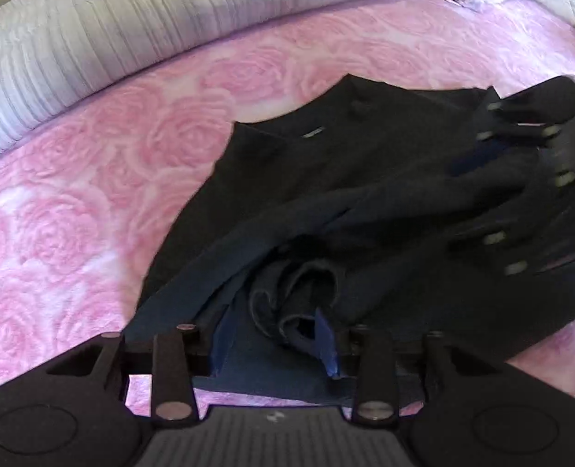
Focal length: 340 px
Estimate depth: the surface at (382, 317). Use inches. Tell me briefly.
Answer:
Relative to the camera, the surface at (382, 317) sits at a depth of 10.0 in.
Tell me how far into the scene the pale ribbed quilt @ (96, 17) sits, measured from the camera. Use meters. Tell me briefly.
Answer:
Looking through the camera, the pale ribbed quilt @ (96, 17) is about 0.358 m away.
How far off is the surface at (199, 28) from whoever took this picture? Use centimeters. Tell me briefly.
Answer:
The z-distance from the camera to the surface at (199, 28) is 43.3 cm.
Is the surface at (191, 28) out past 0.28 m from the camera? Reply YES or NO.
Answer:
YES
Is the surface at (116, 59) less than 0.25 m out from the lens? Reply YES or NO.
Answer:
NO
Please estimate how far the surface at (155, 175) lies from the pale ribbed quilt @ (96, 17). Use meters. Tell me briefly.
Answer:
The surface at (155, 175) and the pale ribbed quilt @ (96, 17) are 0.272 m apart.
